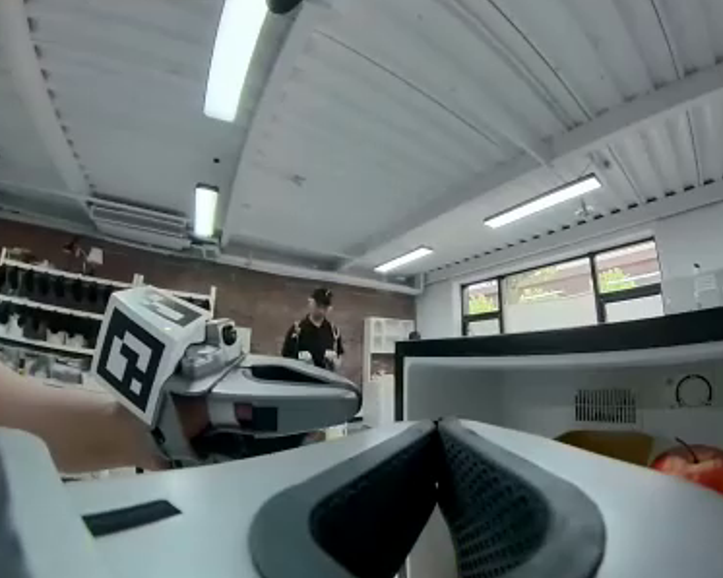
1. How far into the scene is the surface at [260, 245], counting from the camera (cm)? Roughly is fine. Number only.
453
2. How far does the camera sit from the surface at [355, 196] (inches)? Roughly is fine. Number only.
123
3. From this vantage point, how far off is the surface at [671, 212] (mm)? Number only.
1998
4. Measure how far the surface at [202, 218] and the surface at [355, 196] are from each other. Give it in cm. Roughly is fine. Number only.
162
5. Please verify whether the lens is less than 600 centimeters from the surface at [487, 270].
yes
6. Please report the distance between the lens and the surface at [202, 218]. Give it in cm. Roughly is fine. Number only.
296
